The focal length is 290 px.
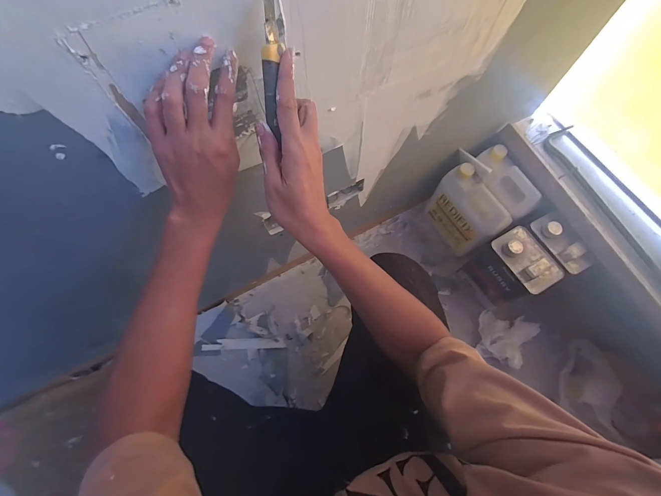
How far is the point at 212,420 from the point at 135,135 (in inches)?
17.32

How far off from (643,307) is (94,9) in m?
0.98

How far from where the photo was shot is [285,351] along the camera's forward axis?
0.87 metres

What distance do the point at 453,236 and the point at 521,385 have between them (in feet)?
2.03

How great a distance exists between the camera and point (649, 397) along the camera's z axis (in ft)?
2.31

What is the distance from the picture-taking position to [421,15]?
37.7cm

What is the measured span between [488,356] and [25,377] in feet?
4.46

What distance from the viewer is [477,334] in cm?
83.5

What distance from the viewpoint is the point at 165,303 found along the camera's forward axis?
334 mm

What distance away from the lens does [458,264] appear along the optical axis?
915mm

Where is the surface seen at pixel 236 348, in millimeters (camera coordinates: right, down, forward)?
(-282, 300, 872)

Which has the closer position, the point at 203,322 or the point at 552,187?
the point at 552,187

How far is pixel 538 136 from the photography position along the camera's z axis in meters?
0.80

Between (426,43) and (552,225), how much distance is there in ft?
1.80

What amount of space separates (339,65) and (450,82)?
0.849 feet

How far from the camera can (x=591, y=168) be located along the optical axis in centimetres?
73.2

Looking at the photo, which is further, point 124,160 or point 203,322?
point 203,322

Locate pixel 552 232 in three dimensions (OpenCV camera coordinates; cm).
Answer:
(53.6, -3.7, 70.6)

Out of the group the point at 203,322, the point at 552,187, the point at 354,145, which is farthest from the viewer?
the point at 203,322

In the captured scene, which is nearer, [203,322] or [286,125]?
[286,125]

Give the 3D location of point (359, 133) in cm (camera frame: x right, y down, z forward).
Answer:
(5.2, -20.6, 52.5)

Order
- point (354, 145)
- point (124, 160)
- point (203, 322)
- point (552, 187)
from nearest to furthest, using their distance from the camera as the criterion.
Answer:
1. point (124, 160)
2. point (354, 145)
3. point (552, 187)
4. point (203, 322)

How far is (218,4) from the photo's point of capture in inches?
10.44
